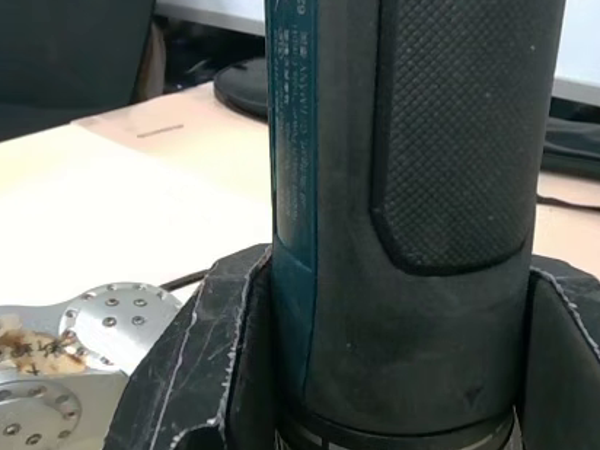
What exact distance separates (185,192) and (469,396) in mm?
468

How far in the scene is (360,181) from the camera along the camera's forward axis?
0.208 ft

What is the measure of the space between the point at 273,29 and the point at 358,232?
1.00 inches

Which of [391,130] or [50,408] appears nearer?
[391,130]

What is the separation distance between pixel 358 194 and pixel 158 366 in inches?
1.14

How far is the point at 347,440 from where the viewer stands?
76 millimetres

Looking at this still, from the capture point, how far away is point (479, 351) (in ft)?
0.237

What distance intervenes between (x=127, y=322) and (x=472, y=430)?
7.12 inches

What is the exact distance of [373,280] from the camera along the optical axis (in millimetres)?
67

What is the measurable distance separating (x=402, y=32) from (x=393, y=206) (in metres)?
0.019

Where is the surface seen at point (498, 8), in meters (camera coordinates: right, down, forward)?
(0.021, -0.023, 0.058)

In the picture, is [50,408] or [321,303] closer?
[321,303]

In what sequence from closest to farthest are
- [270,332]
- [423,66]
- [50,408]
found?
[423,66], [270,332], [50,408]

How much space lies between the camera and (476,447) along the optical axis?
7.8 cm

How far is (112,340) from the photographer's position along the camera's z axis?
9.13 inches

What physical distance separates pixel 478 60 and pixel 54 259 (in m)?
0.423

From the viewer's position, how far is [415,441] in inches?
2.95

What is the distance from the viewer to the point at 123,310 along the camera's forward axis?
23.5 cm

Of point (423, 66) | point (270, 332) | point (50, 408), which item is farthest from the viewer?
point (50, 408)

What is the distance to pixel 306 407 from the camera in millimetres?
78

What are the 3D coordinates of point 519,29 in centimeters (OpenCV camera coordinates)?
(2.4, -2.1, 5.9)

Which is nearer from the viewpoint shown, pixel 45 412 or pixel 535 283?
pixel 535 283

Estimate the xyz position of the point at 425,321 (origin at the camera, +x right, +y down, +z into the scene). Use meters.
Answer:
(0.015, 0.011, 0.068)
